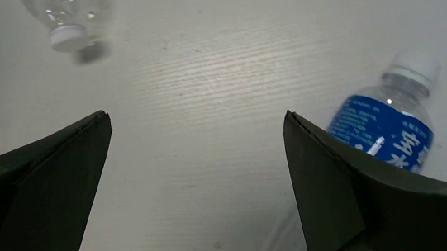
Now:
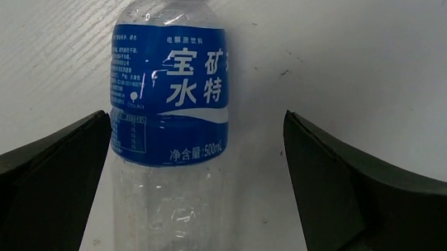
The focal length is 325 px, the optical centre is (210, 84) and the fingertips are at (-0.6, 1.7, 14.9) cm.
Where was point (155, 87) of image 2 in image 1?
[379, 149]
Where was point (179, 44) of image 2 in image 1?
[411, 130]
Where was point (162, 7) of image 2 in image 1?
[400, 100]
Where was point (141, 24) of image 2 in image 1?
[385, 104]
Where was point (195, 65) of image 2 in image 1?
[414, 150]
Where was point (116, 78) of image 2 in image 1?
[346, 129]
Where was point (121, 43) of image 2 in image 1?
[362, 108]
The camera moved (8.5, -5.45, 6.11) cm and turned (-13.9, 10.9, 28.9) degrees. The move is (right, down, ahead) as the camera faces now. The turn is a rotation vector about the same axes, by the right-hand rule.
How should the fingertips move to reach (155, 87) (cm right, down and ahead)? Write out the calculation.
Match in image 1: (379, 149)
Lens distortion: small
With the camera's turn undone = (379, 149) rotated by (13.9, -10.9, -28.9) degrees = (301, 2)
Parallax in x = 301 - 155 = 146 px
Pixels from centre = 301 - 210 = 91 px
Depth = (focal length × move right - pixels from centre × move ahead) / parallax = (325 × 8.5 - 91 × 6.11) / 146 = (2762.5 - 556.01) / 146 = 2206.49 / 146 = 15.1 cm
Right of the camera = (x - centre x) × depth / focal length = (155 - 210) × 15.1 / 325 = -2.6 cm
Down from the camera = (y - centre y) × depth / focal length = (87 - 84) × 15.1 / 325 = 0.1 cm
Offset = (right, down, depth) - fingertips = (-2.6, 0.1, 15.1) - (-0.6, 1.7, 14.9) = (-2.0, -1.6, 0.2) cm
Between the fingers? maybe
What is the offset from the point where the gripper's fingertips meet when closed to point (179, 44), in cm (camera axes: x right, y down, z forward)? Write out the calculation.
Match in image 1: (411, 130)
Lens distortion: small
With the camera's turn undone = (411, 130) rotated by (13.9, -10.9, -28.9) degrees = (319, -29)
Parallax in x = 319 - 179 = 140 px
Pixels from centre = 319 - 210 = 109 px
Depth = (focal length × move right - pixels from centre × move ahead) / parallax = (325 × 8.5 - 109 × 6.11) / 140 = (2762.5 - 665.99) / 140 = 2096.51 / 140 = 15.0 cm
Right of the camera = (x - centre x) × depth / focal length = (179 - 210) × 15.0 / 325 = -1.4 cm
Down from the camera = (y - centre y) × depth / focal length = (44 - 84) × 15.0 / 325 = -1.8 cm
Offset = (right, down, depth) - fingertips = (-1.4, -1.8, 15.0) - (-0.6, 1.7, 14.9) = (-0.8, -3.5, 0.1) cm
Between the fingers? no
